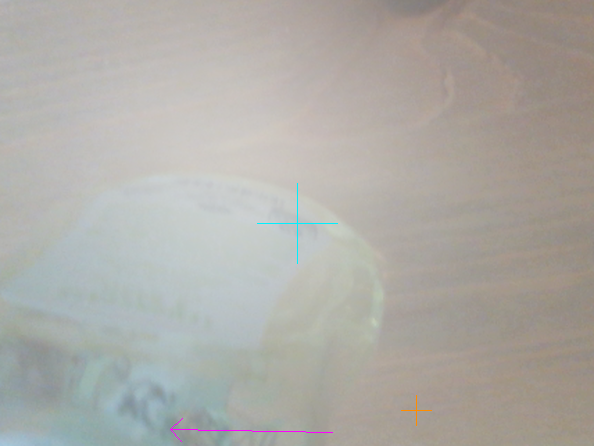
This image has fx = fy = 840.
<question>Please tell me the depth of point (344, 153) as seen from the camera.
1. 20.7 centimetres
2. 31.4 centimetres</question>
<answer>1</answer>
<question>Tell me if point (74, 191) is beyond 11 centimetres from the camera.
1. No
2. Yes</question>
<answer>2</answer>
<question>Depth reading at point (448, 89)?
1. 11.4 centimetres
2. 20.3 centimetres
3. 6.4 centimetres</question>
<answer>2</answer>
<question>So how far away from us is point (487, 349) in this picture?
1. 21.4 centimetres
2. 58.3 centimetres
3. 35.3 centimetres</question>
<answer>1</answer>
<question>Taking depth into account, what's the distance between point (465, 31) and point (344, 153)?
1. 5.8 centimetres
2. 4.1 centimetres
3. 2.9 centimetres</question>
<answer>2</answer>
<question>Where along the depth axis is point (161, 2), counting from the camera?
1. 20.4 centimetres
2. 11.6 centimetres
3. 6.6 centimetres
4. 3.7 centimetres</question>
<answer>1</answer>
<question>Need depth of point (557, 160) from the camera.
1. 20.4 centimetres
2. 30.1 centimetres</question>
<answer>1</answer>
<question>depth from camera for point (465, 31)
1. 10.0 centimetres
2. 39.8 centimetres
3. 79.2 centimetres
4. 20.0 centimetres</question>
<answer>4</answer>
